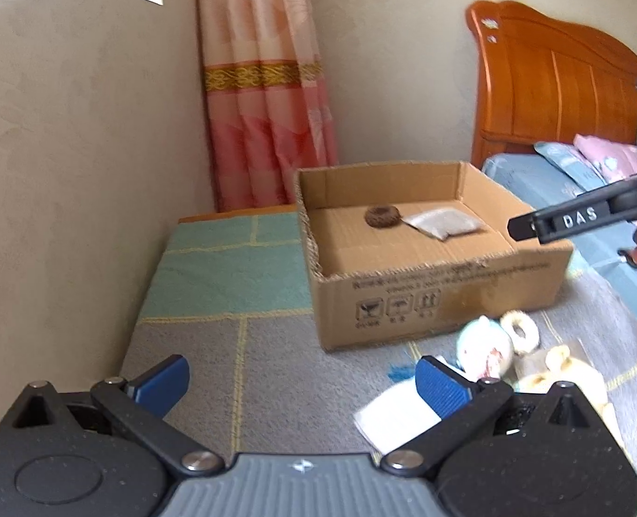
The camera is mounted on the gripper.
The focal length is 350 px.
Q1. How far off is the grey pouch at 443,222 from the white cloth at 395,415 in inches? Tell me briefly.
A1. Just about 10.0 inches.

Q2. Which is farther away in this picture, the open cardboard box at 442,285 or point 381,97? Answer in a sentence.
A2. Point 381,97, it's more distant.

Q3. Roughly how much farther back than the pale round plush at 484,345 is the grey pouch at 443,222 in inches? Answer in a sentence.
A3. The grey pouch at 443,222 is farther by 6.8 inches.

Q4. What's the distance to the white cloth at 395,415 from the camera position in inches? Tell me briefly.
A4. Somewhere near 8.3 inches.

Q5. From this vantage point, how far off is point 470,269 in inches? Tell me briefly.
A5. Depth: 9.9 inches.

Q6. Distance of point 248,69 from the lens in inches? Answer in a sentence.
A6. It's 28.3 inches away.

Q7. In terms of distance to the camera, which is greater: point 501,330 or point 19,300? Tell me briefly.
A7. point 501,330

